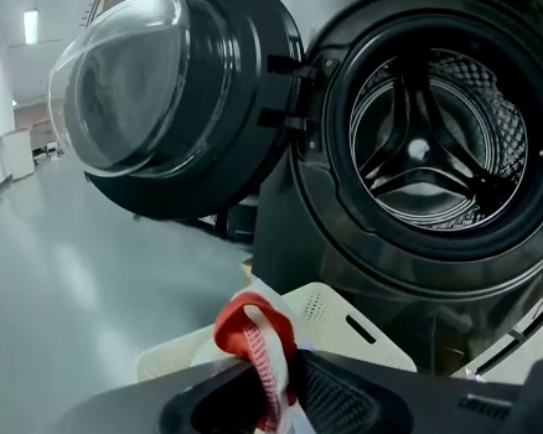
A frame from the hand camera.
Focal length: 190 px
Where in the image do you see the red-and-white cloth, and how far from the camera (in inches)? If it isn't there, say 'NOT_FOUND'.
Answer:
(x=262, y=352), 3.0 in
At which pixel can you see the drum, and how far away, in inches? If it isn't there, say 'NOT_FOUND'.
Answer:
(x=437, y=140), 19.3 in
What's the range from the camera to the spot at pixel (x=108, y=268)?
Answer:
It's about 19.7 in away.
